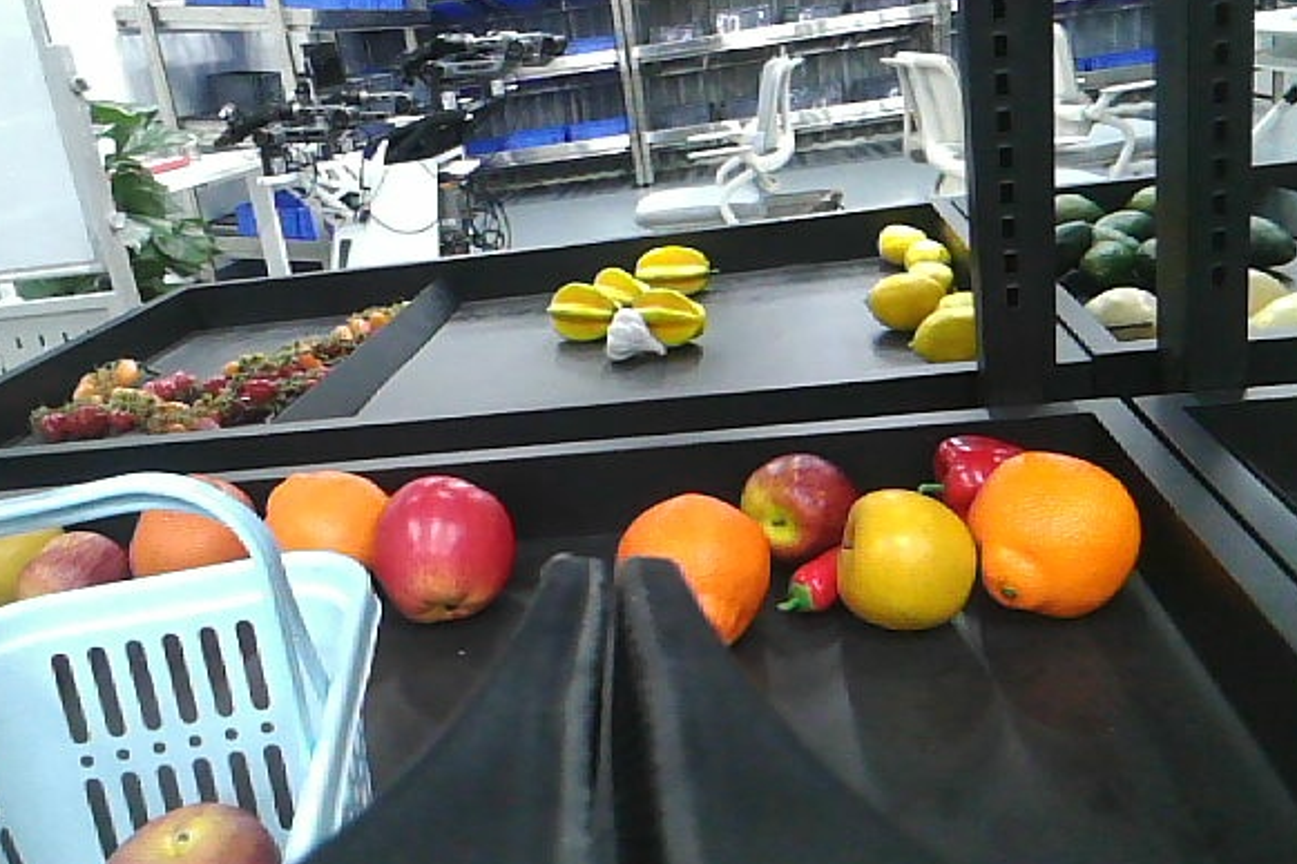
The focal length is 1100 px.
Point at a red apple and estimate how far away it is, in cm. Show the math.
Position in the image: (443, 532)
Endpoints: (445, 476), (445, 619)
Size in pixels = 619 − 476 = 143 px
Actual size ≈ 9.5 cm
Depth = focal length × actual size / size in pixels = 1100 × 9.5 / 143 = 73.1 cm
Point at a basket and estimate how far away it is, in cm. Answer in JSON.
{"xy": [74, 715], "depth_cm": 50.4}
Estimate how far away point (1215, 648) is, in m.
0.581
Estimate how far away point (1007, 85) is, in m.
0.747
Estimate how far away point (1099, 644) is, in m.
0.630
